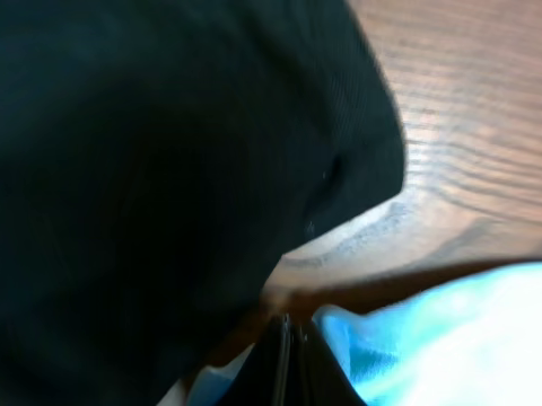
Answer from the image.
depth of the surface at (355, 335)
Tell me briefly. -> 11.6cm.
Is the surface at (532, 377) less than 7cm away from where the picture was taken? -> no
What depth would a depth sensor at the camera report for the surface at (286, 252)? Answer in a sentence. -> That's 11.6cm.
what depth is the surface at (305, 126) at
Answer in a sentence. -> It's roughly 11.2cm from the lens.
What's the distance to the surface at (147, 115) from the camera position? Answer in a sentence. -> It's about 11.1cm away.
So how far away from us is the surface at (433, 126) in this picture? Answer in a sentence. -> It's about 11.6cm away.
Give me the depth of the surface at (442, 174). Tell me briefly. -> Depth: 11.7cm.
